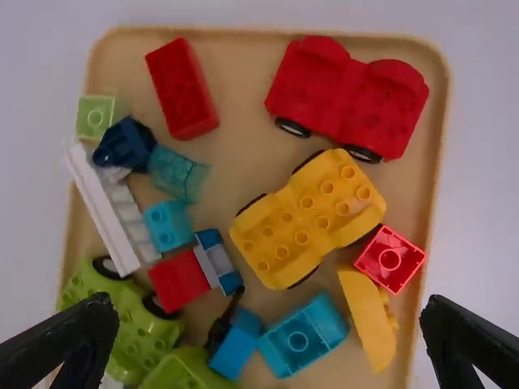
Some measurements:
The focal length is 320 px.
Now find how far the yellow car at (328, 206) is from the red block at (175, 70). -> about 14.2 cm
the yellow curved block at (375, 324) how wide -> about 2.0 cm
What's the z-distance of the red block at (175, 70) from the camera? -> about 22.2 cm
What's the yellow car at (328, 206)'s width? -> about 5.1 cm
Width of the red block at (175, 70) please. -> about 3.5 cm
Bigger object, the yellow curved block at (375, 324) or the yellow car at (328, 206)? answer pls -> the yellow car
